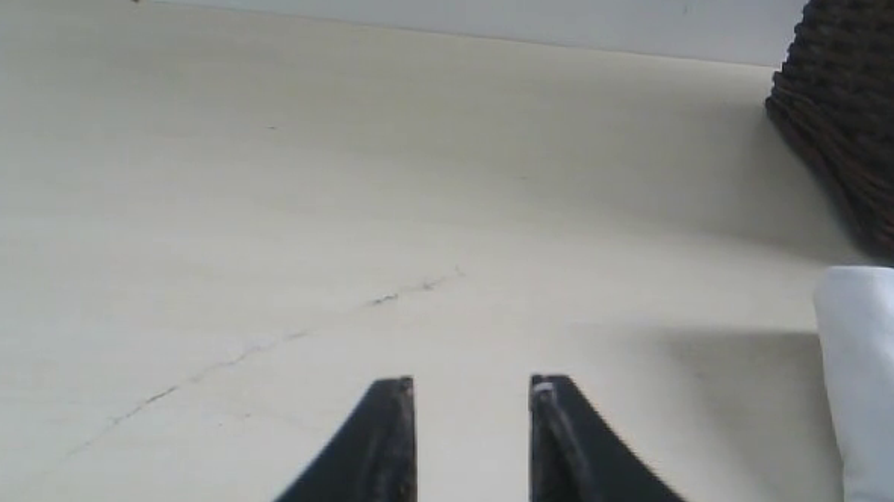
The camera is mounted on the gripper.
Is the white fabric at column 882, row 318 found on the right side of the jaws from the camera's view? Yes
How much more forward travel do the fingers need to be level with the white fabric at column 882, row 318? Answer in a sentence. In the pointing direction, the distance still to close between the jaws and the white fabric at column 882, row 318 is 193 millimetres.
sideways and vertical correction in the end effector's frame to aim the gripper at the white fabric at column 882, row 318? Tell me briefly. Go 180 millimetres right and 78 millimetres down.
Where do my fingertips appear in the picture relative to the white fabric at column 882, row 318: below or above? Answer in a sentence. The fingertips appear below the white fabric at column 882, row 318 in the picture.
